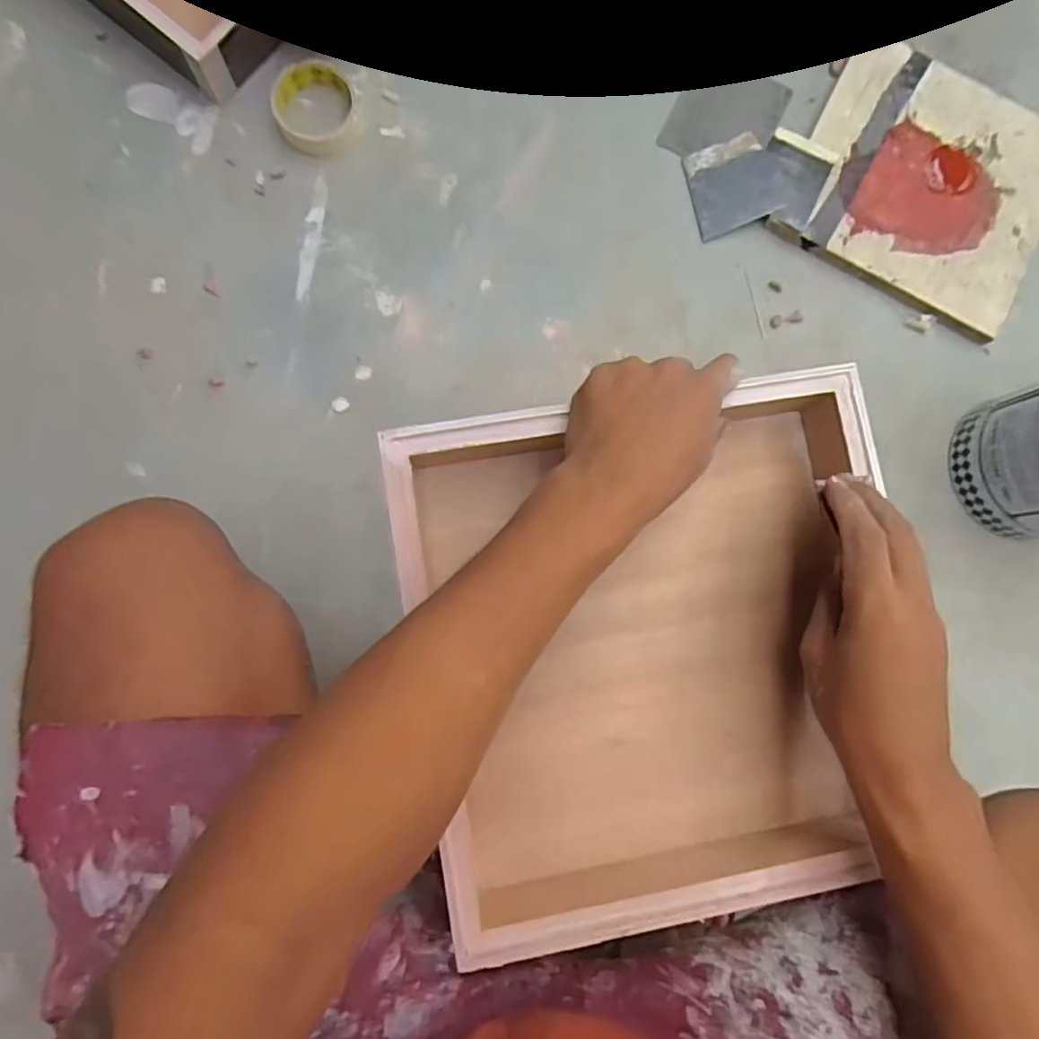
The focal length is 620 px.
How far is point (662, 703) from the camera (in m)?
0.371
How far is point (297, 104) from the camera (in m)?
0.654
